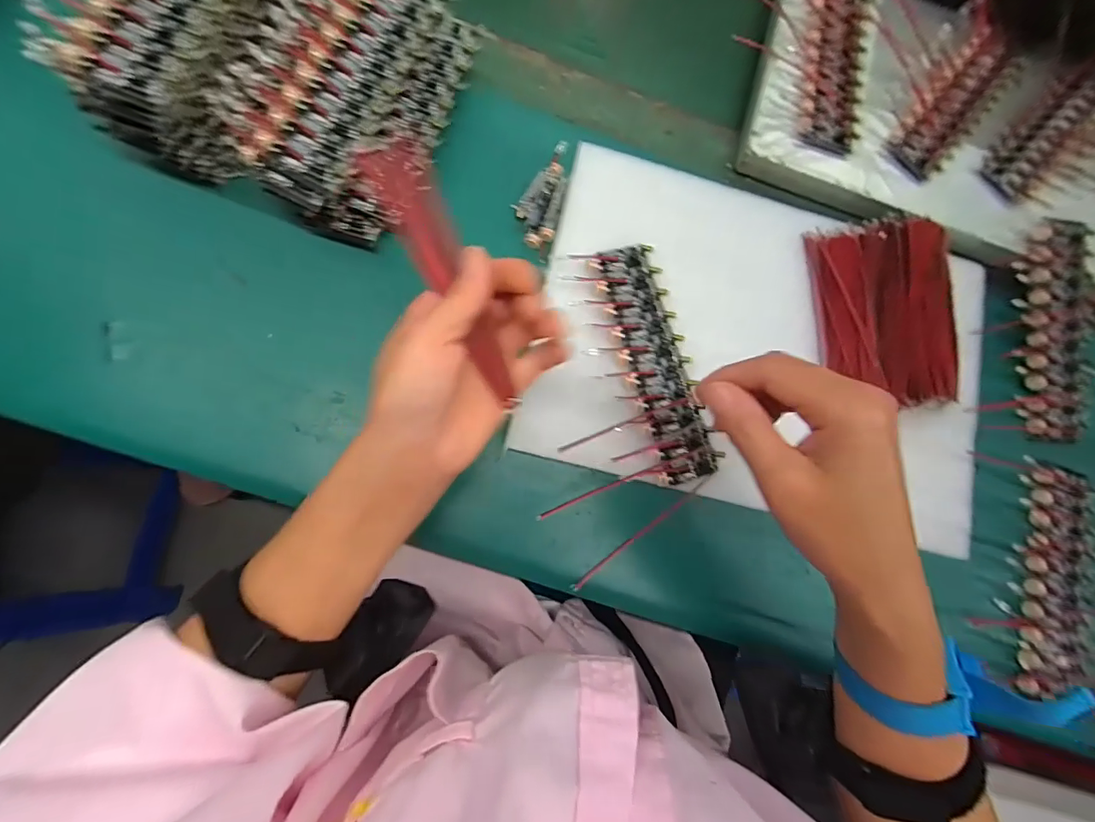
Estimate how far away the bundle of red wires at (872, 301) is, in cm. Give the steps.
Opposite edges: (903, 218), (903, 405)
Actual size ≈ 12.8 cm
Size in pixels = 405 − 218 = 187 px
Focal length ≈ 480 px
Distance = focal length × actual size ÷ size in pixels = 480 × 12.8 ÷ 187 = 32.9 cm
